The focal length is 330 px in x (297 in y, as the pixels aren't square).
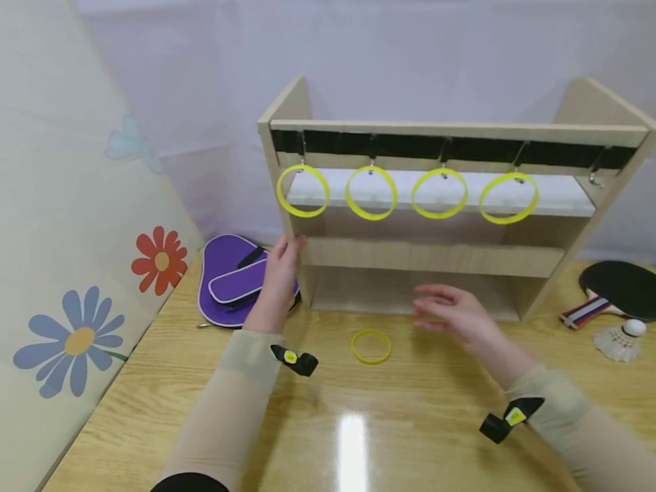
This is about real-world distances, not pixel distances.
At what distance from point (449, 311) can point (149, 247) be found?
53.7 centimetres

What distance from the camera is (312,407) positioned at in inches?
19.72

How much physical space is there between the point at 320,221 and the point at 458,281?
1.048ft

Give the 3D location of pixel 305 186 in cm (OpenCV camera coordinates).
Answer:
(-2.9, -8.8, 44.9)

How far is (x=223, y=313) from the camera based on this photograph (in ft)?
2.06

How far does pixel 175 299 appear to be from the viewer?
2.246ft

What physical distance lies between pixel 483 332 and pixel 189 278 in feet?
1.90

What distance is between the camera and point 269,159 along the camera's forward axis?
0.40 meters

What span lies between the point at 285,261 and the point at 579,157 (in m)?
0.38

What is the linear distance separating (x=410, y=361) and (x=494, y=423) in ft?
0.59

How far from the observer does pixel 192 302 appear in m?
0.67

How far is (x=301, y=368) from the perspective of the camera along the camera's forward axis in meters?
0.44

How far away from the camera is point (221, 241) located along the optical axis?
789 millimetres

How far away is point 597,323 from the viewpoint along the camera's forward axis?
1.827 feet

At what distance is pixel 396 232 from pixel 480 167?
0.34 metres

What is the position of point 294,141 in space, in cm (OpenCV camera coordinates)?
(-3.7, -12.7, 37.1)

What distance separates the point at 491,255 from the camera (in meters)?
0.47

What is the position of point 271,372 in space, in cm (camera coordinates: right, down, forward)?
(-6.9, 17.1, 41.4)
